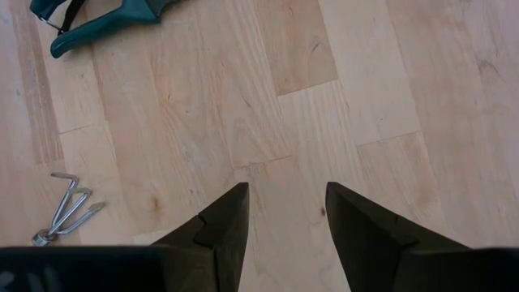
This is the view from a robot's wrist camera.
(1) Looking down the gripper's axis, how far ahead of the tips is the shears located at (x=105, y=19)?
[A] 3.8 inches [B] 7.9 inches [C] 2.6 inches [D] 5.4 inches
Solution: [D]
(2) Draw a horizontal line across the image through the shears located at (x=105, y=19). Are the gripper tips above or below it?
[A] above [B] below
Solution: [B]
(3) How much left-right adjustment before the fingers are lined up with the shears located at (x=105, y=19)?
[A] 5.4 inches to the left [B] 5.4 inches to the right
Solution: [A]
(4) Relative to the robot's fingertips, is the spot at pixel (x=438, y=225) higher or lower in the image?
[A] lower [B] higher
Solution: [A]
